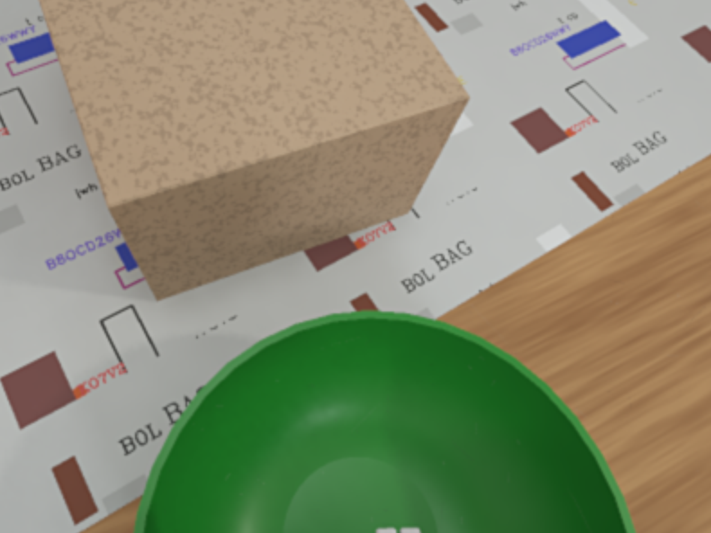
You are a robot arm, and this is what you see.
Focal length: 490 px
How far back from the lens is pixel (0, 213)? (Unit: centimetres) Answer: The camera is 22.7 centimeters from pixel (0, 213).
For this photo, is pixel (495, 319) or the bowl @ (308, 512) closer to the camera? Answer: Pretty sure it's the bowl @ (308, 512).
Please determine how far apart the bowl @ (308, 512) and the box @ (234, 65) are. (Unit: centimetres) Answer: Best guess: 17.7 centimeters.
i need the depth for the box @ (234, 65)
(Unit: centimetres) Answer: Around 18.3 centimeters.
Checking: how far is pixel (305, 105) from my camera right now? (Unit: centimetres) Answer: Around 18.0 centimeters.
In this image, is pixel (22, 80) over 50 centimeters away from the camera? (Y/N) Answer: N
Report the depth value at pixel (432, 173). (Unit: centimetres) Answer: Looks like 28.4 centimeters.
